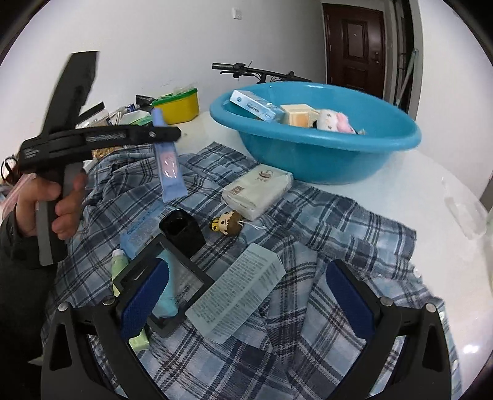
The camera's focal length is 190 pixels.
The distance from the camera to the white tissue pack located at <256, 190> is 21.5 centimeters.
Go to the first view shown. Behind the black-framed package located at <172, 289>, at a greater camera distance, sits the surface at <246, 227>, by 4.6 centimeters.
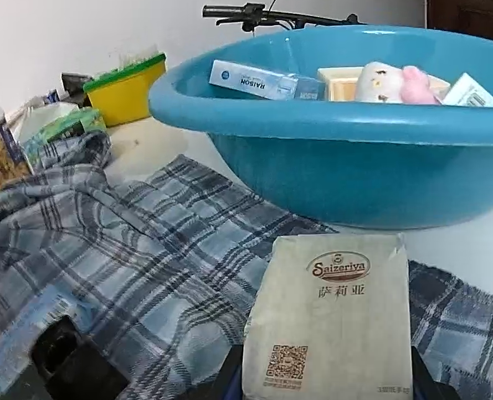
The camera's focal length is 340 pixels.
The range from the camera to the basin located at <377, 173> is 14.4 centimeters.
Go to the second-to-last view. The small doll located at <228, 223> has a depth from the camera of 18.9 centimeters.
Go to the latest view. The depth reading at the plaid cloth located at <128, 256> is 23.2 centimeters.
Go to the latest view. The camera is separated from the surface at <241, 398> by 9.3 centimeters.
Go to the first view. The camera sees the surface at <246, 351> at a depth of 11.1 centimeters.
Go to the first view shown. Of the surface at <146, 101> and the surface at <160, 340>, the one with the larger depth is the surface at <146, 101>.
